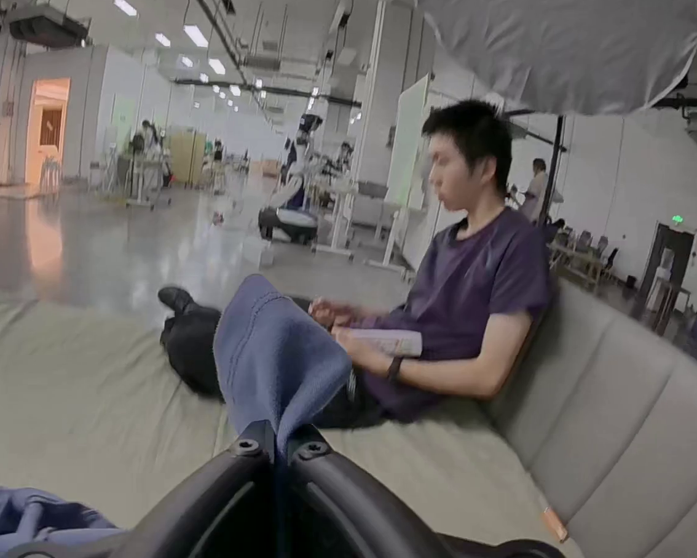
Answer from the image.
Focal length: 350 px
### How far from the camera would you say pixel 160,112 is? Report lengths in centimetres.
587.7 centimetres.

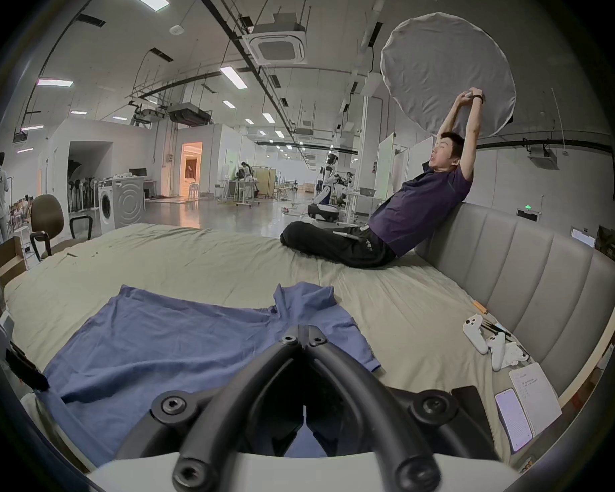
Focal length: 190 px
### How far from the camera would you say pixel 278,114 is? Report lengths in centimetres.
636.9 centimetres.

